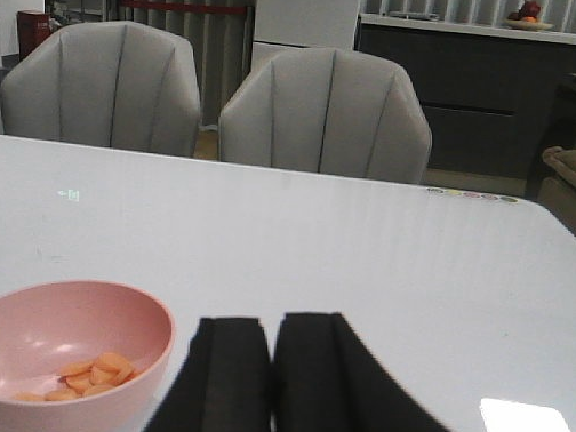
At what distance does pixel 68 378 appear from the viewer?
38.3 centimetres

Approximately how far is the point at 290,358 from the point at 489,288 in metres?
0.550

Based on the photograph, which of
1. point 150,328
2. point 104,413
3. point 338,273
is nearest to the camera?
point 104,413

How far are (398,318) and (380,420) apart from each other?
462 millimetres

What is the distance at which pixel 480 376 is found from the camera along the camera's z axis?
460mm

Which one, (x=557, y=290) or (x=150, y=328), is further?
(x=557, y=290)

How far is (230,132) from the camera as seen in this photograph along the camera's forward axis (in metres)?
1.253

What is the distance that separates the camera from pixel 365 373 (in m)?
0.093

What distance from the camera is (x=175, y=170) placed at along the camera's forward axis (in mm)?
851

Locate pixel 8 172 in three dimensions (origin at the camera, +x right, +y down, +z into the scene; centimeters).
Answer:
(-39.1, -6.2, 77.2)

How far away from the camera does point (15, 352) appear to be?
37.6 cm

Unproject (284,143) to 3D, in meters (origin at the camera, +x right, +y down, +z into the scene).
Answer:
(-0.010, -0.174, 1.343)

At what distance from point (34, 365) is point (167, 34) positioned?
1.169 metres

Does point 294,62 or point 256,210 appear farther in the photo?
point 294,62

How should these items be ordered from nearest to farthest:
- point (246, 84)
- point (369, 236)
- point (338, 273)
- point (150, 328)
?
point (150, 328), point (338, 273), point (369, 236), point (246, 84)

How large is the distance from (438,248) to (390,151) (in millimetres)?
616

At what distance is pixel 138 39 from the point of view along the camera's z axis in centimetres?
138.8

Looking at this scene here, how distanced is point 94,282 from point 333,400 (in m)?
0.356

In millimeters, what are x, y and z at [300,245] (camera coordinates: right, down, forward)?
(14, 34, 652)

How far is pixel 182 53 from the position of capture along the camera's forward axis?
136.0cm

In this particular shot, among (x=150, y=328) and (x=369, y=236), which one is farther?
(x=369, y=236)

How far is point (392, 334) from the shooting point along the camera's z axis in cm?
50.1

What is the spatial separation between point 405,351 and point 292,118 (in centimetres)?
93.0
